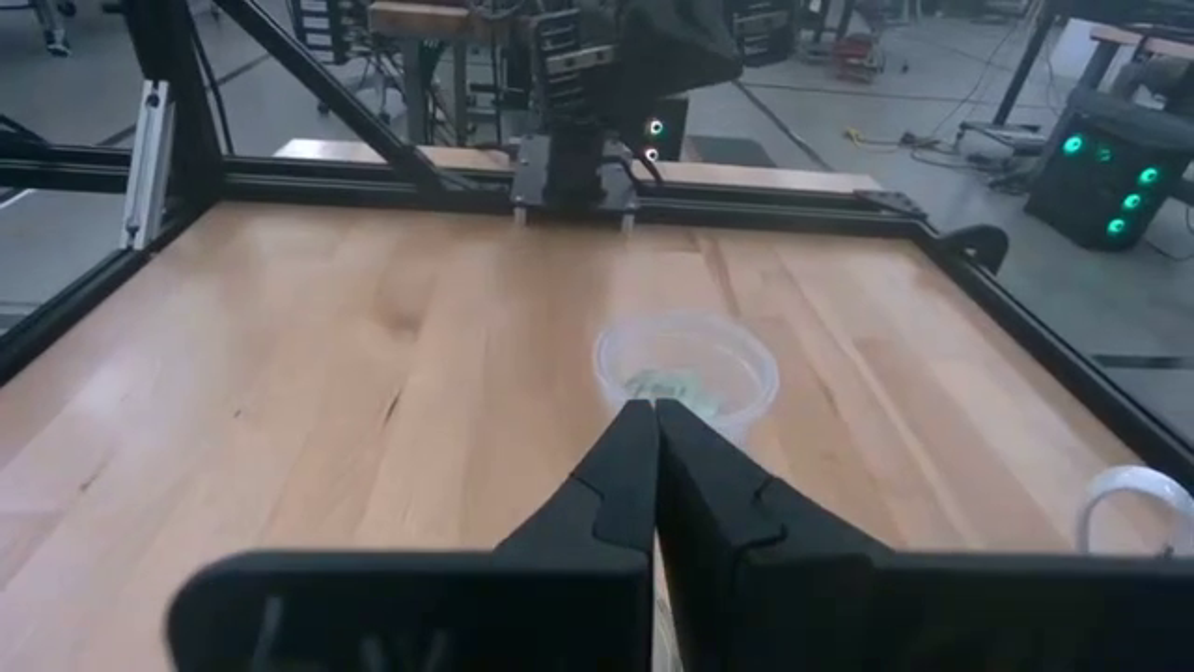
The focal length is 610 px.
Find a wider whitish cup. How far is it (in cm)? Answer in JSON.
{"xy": [681, 374], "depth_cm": 40.3}
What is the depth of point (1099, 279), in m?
2.605
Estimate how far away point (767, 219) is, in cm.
63.4
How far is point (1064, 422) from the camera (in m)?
0.416
